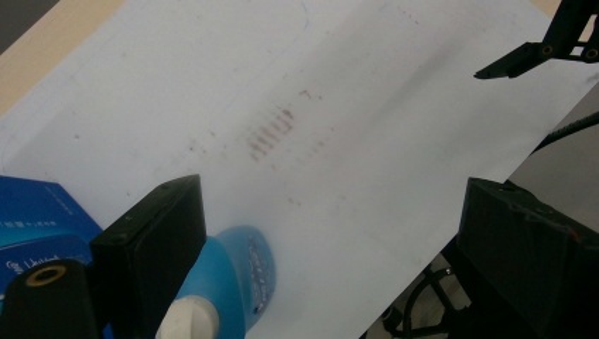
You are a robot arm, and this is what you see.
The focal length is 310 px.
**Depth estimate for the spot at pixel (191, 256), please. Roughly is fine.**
9 cm

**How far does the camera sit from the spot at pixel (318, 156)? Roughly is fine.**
37 cm

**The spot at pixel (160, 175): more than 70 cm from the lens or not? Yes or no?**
no

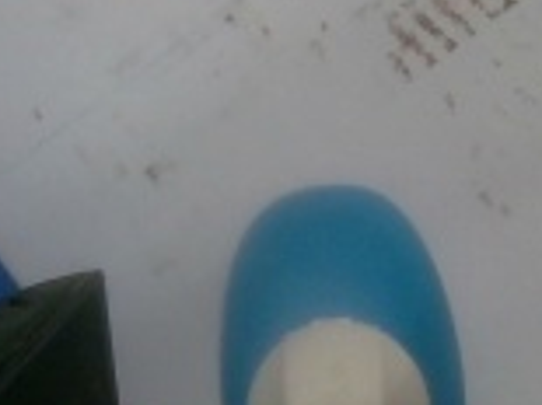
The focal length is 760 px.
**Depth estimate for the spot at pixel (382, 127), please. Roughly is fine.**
33 cm

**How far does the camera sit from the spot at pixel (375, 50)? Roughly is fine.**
34 cm

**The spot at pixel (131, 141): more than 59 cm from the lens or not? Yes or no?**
no

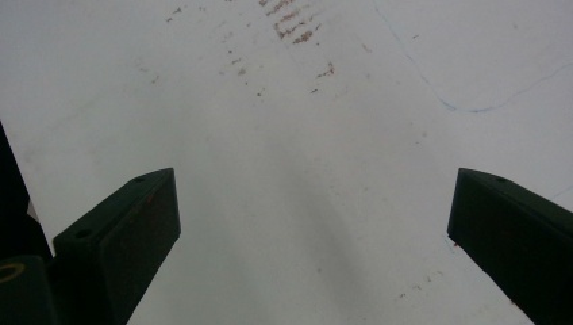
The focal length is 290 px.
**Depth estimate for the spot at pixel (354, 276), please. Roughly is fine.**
19 cm

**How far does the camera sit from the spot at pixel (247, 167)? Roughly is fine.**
21 cm

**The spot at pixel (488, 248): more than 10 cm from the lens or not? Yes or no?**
no

